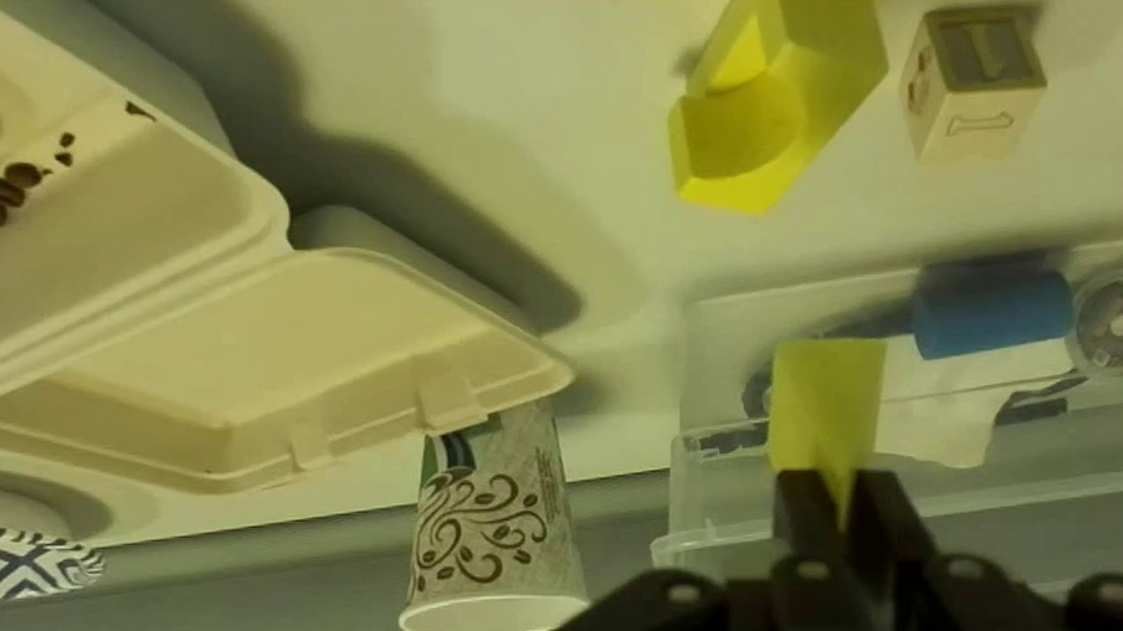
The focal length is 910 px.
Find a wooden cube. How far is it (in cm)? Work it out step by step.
Pixel: (972, 68)
Endpoints: (902, 89), (1045, 78)
Apparent size = √((1045 − 902)² + (89 − 78)²) = 143 px
Real size ≈ 4.1 cm
Depth = focal length × real size ÷ apparent size = 910 × 4.1 ÷ 143 = 26.1 cm
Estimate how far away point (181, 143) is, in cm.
26.7
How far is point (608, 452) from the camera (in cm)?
56.3
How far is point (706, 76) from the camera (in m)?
0.262
